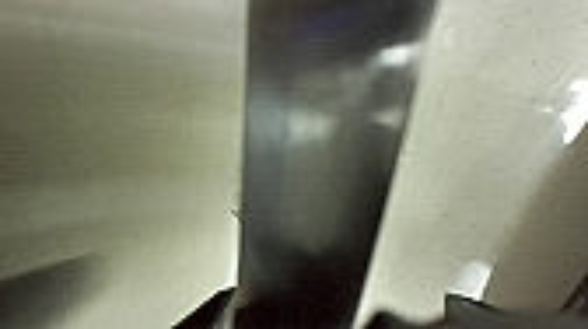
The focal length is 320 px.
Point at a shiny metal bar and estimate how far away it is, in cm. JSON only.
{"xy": [334, 47], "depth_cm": 7.2}
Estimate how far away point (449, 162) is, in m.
0.67
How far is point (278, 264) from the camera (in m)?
0.10
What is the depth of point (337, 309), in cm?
10.2
